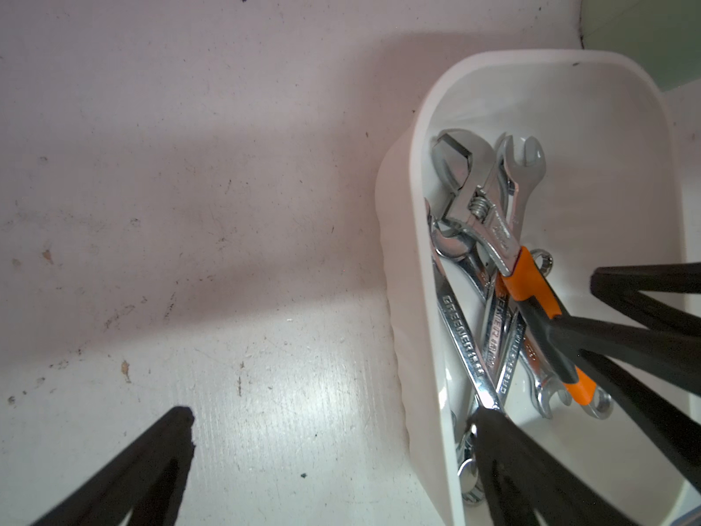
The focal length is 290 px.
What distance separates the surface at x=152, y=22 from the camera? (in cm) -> 14.1 centimetres.
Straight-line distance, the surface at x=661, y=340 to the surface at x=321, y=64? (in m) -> 0.207 metres.
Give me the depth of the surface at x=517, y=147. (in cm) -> 21.8 centimetres.
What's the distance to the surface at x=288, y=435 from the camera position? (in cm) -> 17.1 centimetres.
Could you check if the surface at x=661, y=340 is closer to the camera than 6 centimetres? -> No.
